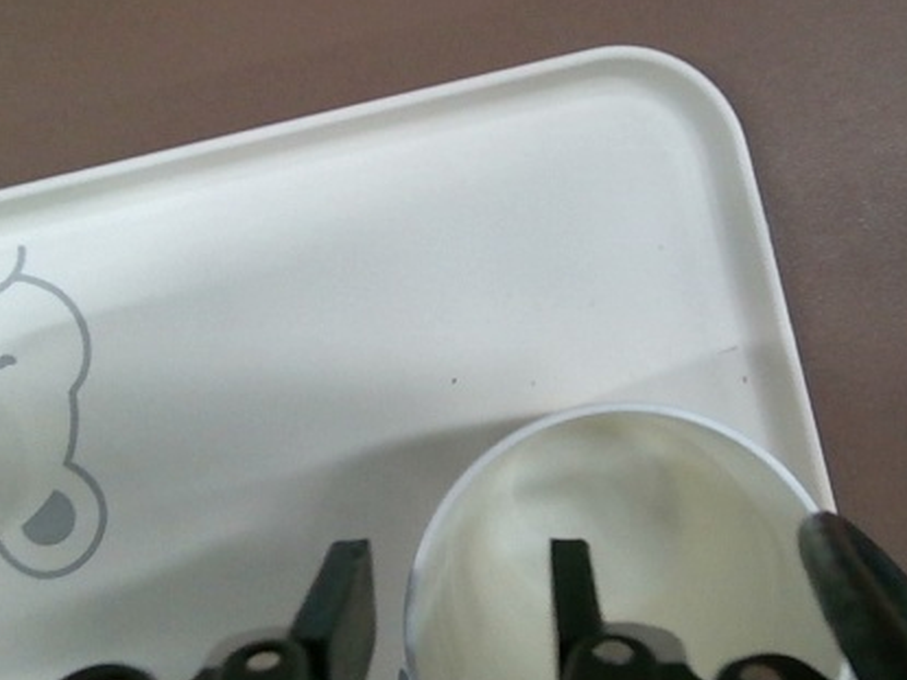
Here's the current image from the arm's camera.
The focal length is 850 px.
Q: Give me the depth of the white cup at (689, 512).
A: 0.192 m
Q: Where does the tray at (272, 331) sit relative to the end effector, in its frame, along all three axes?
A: Left: 0.054 m, up: 0.036 m, forward: 0.071 m
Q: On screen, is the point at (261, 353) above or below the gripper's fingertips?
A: Above
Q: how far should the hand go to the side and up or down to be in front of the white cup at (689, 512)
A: Right: 0.051 m, up: 0.002 m
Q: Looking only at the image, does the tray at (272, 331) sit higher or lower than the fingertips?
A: Higher
